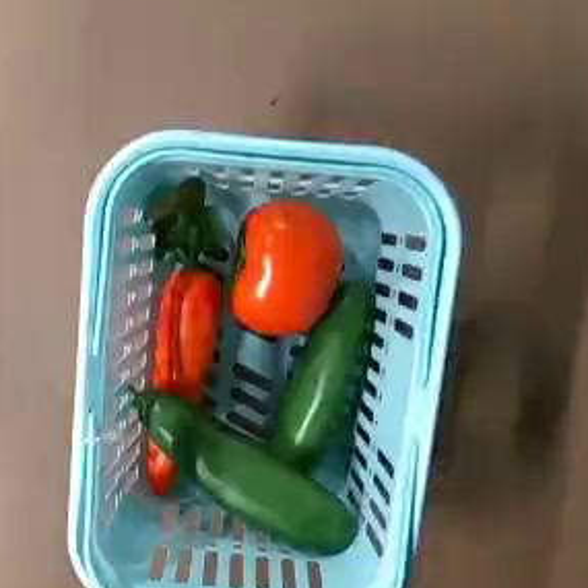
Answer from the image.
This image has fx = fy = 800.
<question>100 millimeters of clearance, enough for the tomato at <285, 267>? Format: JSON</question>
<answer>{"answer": true}</answer>
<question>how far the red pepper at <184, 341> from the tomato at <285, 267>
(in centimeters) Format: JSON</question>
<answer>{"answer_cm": 9.4}</answer>
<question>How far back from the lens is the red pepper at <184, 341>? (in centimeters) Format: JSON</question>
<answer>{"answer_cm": 54.7}</answer>
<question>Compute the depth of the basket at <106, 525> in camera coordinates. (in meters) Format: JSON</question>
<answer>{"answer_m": 0.496}</answer>
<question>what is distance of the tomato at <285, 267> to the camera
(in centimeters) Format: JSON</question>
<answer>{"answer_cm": 49.4}</answer>
